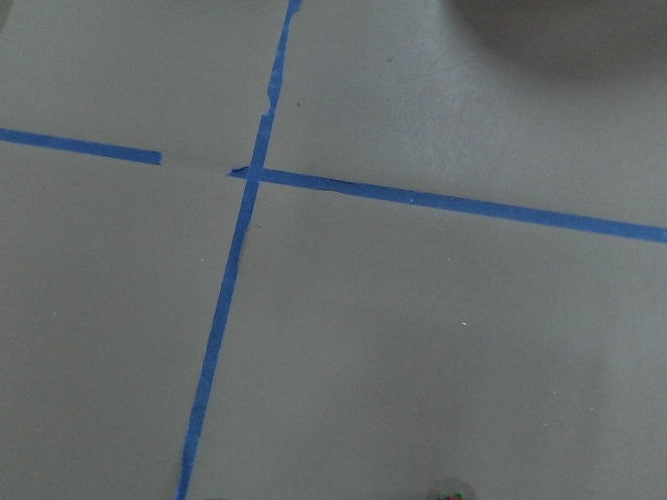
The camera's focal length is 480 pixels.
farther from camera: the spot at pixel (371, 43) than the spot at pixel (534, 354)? yes
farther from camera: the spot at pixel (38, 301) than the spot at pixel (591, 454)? yes
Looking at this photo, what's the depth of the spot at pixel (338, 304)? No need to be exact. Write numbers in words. three hundred thirty-six millimetres
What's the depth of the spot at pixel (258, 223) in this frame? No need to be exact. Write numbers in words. three hundred fifty-one millimetres
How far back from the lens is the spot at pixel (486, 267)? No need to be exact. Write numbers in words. three hundred thirty-two millimetres
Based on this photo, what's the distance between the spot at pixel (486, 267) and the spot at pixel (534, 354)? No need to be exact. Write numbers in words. sixty-five millimetres
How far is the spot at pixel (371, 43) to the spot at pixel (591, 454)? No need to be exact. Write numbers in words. three hundred twenty-five millimetres
